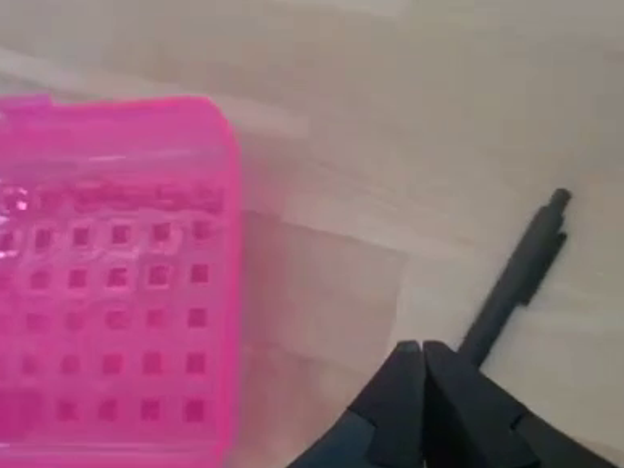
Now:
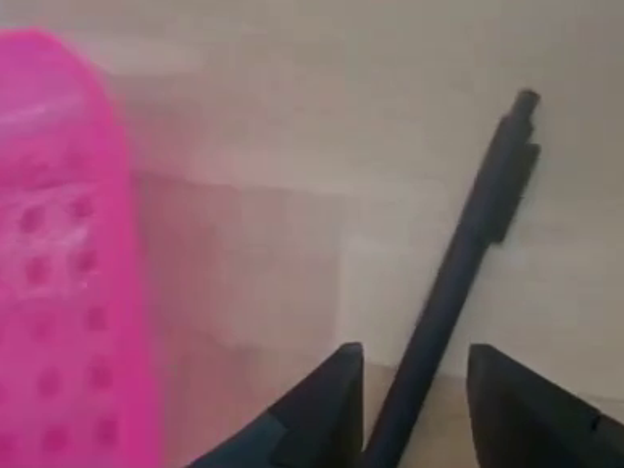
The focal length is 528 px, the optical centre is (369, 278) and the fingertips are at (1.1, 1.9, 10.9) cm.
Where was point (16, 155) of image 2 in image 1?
[159, 183]
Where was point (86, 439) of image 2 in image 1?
[178, 414]
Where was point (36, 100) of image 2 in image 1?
[185, 145]
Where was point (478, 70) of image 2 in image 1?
[524, 166]
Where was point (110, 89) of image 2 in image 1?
[241, 144]
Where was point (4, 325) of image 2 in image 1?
[124, 313]
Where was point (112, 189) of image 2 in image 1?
[229, 218]
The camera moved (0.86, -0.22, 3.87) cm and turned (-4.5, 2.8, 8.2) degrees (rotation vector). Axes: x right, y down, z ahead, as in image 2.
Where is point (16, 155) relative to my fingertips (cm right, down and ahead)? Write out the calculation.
In image 1: (159, 183)
Lens distortion: small
Without the rotation = (159, 183) rotated by (4.5, -2.8, -8.2) degrees = (110, 171)
Disparity in x = 110 - 16 = 94 px
Pixels from centre = 110 - 369 = -259 px
Depth = (focal length * move right - pixels from centre * move ahead) / disparity = (528 * 0.86 - (-259) * 3.87) / 94 = (454.08 - (-1002.33)) / 94 = 1456.41 / 94 = 15.5 cm
Right of the camera = (x - centre x) * depth / focal length = (16 - 369) * 15.5 / 528 = -10.4 cm
Down from the camera = (y - centre y) * depth / focal length = (155 - 278) * 15.5 / 528 = -3.6 cm
From the fingertips = (right, down, depth) - fingertips = (-10.4, -3.6, 15.5) - (1.1, 1.9, 10.9) = (-11.5, -5.5, 4.6) cm
Is that point where the fingertips would close? no
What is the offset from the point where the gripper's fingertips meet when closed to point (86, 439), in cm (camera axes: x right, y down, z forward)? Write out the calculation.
In image 1: (178, 414)
Lens distortion: small
Without the rotation = (178, 414) rotated by (4.5, -2.8, -8.2) degrees = (171, 400)
Disparity in x = 171 - 86 = 85 px
Pixels from centre = 171 - 369 = -198 px
Depth = (focal length * move right - pixels from centre * move ahead) / disparity = (528 * 0.86 - (-198) * 3.87) / 85 = (454.08 - (-766.26)) / 85 = 1220.34 / 85 = 14.4 cm
Right of the camera = (x - centre x) * depth / focal length = (86 - 369) * 14.4 / 528 = -7.7 cm
Down from the camera = (y - centre y) * depth / focal length = (439 - 278) * 14.4 / 528 = 4.4 cm
From the fingertips = (right, down, depth) - fingertips = (-7.7, 4.4, 14.4) - (1.1, 1.9, 10.9) = (-8.8, 2.5, 3.5) cm
Is that point where the fingertips would close? no
